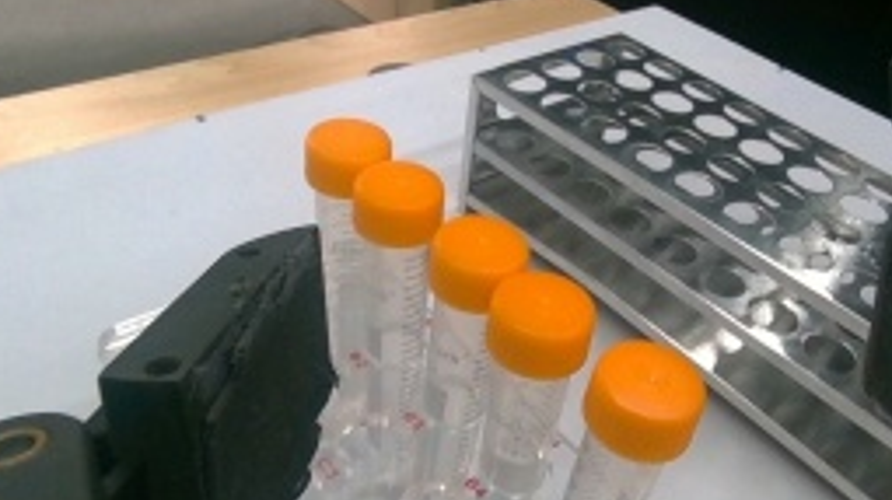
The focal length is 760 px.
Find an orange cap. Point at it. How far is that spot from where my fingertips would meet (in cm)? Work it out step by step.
Where the fingertips would meet: at (587, 279), depth ≈ 11.2 cm
Orange cap: at (648, 389), depth ≈ 13.4 cm
Ahead = object depth - fingertip depth = 13.4 - 11.2 = 2.2 cm
Right of the fingertips ≈ 1.3 cm
Down from the fingertips ≈ 2.0 cm
Total distance = √(ahead² + right² + down²) = √(2.2² + 1.3² + 2.0²) = 3.2 cm
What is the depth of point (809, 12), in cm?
119.0
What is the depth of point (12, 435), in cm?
6.1
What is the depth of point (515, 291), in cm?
15.0
